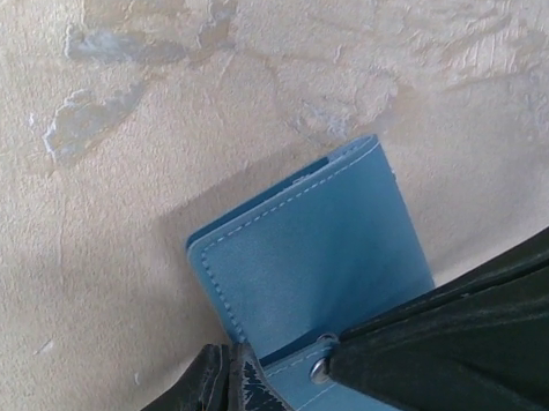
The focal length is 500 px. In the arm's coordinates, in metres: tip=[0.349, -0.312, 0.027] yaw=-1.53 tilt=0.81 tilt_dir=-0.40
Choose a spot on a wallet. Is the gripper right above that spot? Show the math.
Wallet: at (308, 261)
Spot straight below the gripper: (212, 342)
Gap right in the image ≈ 0.025 m
Gap up in the image ≈ 0.028 m
Image right, in the arm's axes = (cos(yaw), sin(yaw)) = (cos(-1.53), sin(-1.53)) = (0.041, -0.999)
Image up, in the arm's axes = (-sin(yaw), cos(yaw)) = (0.999, 0.041)
Move = gap right · image right + gap up · image up = 0.025 · (0.041, -0.999) + 0.028 · (0.999, 0.041) = (0.029, -0.024) m
New position = tip + move = (0.349, -0.312) + (0.029, -0.024) = (0.378, -0.336) m
Length of the move = √(0.029² + (-0.024)²) = 0.038 m
Lined up (within 0.02 m)? 0.038 ≥ 0.02, so no
